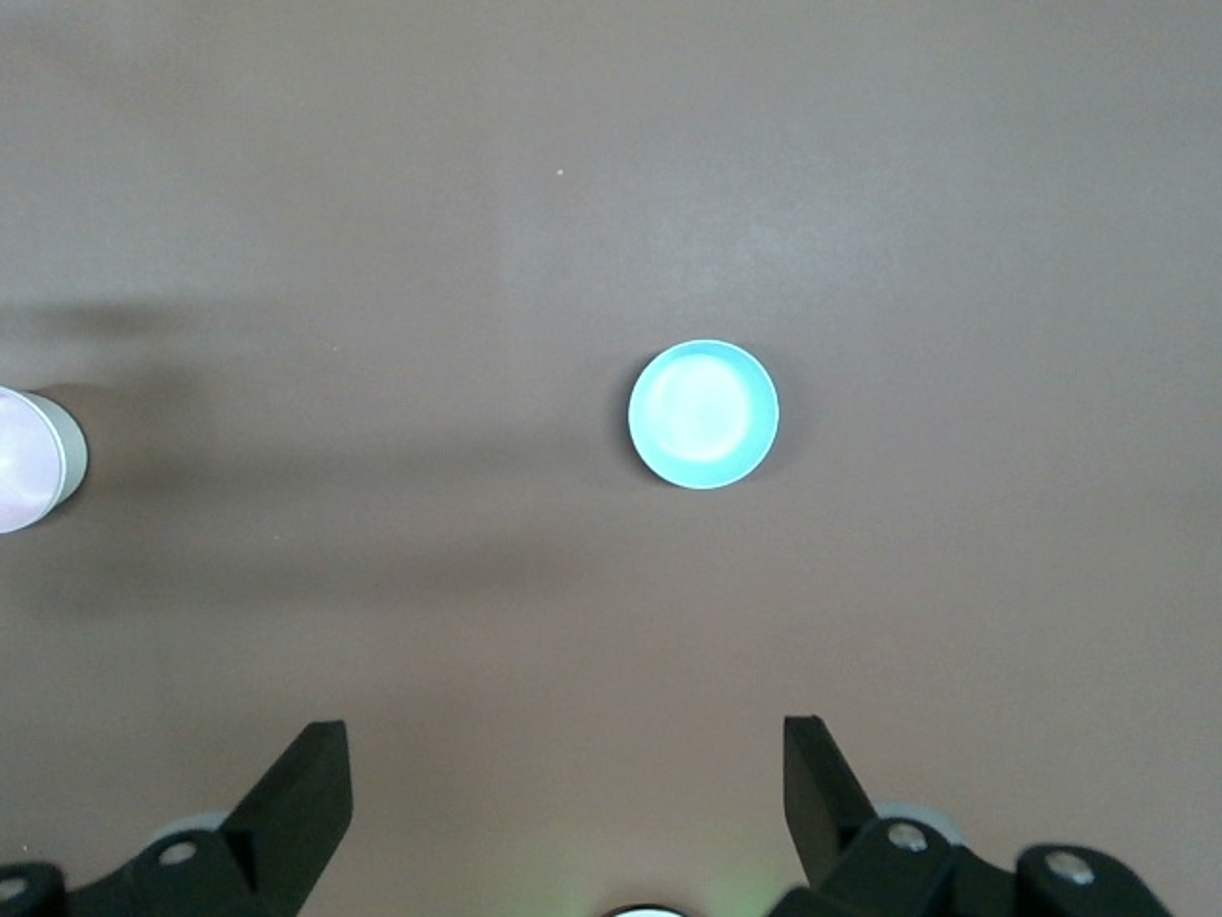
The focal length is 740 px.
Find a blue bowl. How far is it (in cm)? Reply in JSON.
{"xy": [701, 405], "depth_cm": 61.6}
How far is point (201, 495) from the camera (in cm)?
64.9
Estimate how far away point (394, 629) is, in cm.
67.1
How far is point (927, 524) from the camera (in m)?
0.65
